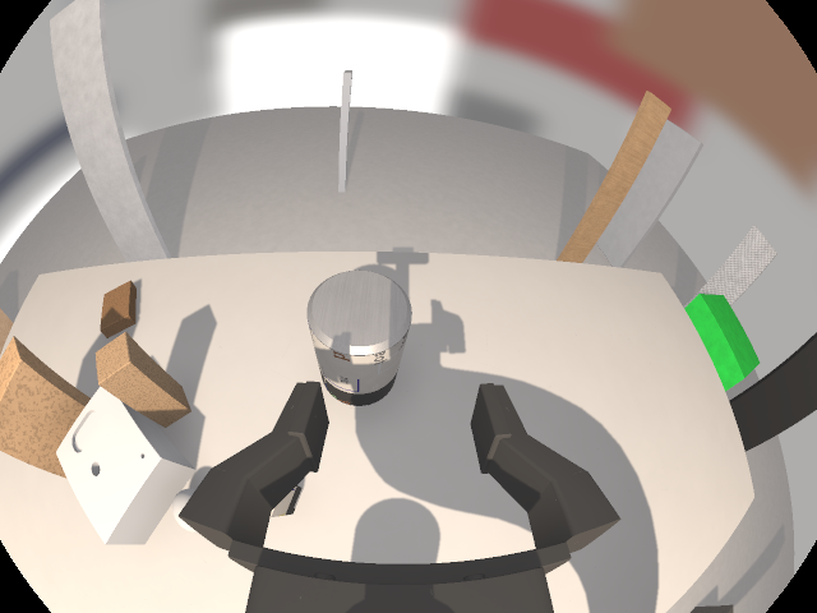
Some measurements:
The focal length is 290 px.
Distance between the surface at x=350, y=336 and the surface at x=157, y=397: 0.188 m
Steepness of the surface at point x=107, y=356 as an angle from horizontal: 0°
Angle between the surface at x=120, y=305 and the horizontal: 0°
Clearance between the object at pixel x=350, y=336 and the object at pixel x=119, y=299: 0.268 m
